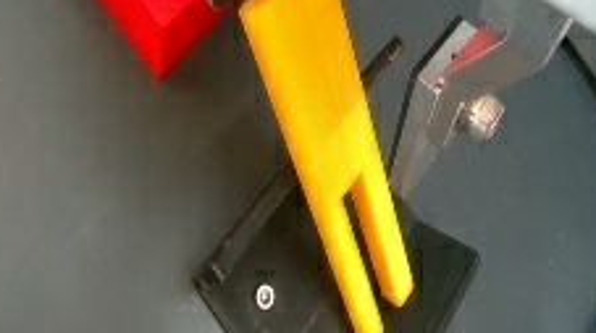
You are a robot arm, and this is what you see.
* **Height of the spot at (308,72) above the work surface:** 8.8 cm
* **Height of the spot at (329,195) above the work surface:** 6.4 cm
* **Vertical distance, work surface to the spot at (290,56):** 9.2 cm
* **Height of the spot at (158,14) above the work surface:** 4.9 cm
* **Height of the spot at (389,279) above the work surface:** 3.0 cm
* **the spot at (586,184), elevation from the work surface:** 0.0 cm
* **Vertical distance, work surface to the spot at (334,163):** 6.9 cm
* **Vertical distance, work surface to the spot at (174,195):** 0.0 cm
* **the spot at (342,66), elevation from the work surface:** 8.5 cm
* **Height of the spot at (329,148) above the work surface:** 7.3 cm
